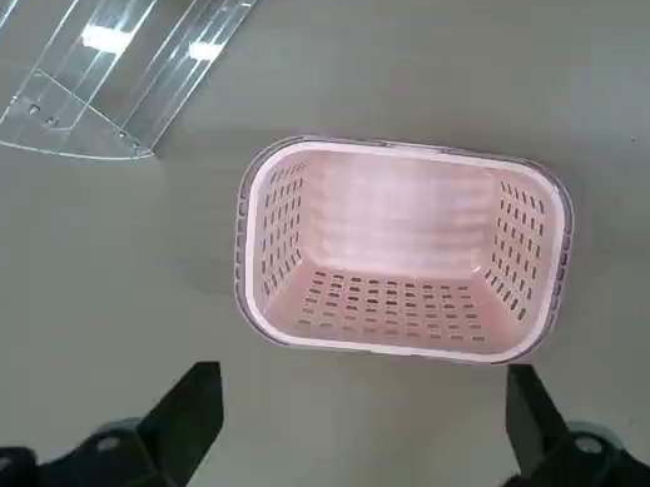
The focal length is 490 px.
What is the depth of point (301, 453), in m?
0.68
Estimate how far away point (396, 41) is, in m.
0.57
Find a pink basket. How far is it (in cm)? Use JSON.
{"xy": [403, 247], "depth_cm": 61.3}
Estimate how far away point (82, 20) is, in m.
0.55
